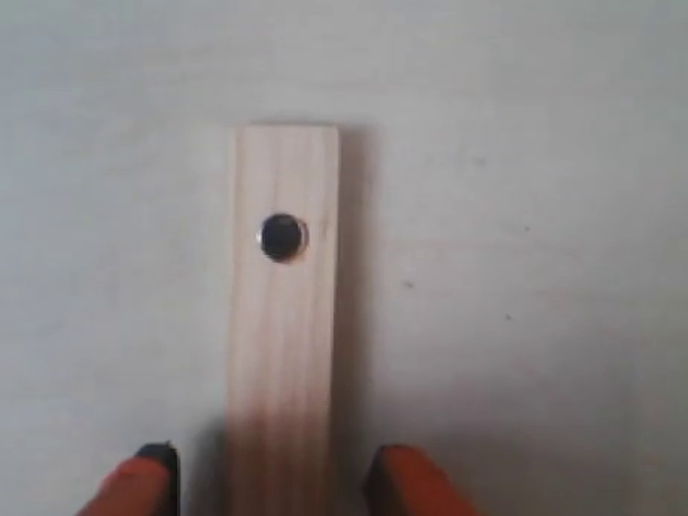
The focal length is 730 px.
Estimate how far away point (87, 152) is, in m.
0.124
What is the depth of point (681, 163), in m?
0.126
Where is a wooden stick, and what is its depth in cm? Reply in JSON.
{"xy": [283, 163], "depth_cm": 11.6}
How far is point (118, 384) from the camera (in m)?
0.130
